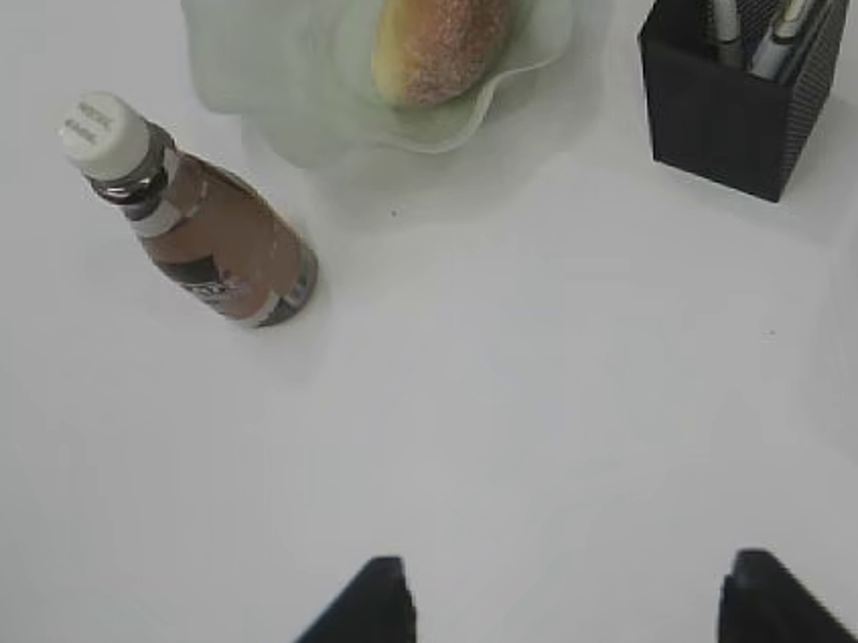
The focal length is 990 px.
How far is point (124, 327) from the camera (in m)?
0.555
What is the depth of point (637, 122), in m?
0.541
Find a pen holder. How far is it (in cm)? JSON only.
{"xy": [735, 128], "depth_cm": 46.1}
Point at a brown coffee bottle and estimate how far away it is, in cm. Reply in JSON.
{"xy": [211, 234], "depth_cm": 45.1}
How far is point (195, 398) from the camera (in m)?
0.536
